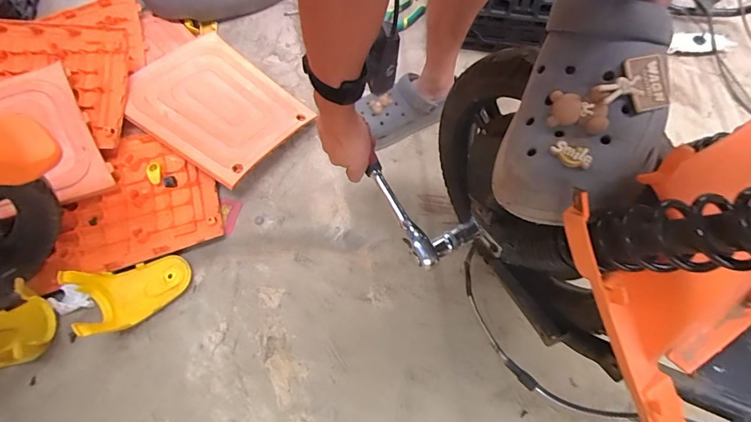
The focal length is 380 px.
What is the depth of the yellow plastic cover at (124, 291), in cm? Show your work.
Opposite edges: (59, 283), (190, 265)
Actual span ≈ 21.2 cm
Apparent span = sqrt((190 - 59)^2 + (283 - 265)^2) = 132 px
Distance from the camera = focal length * actual span / apparent span = 380 * 21.2 / 132 = 61.0 cm
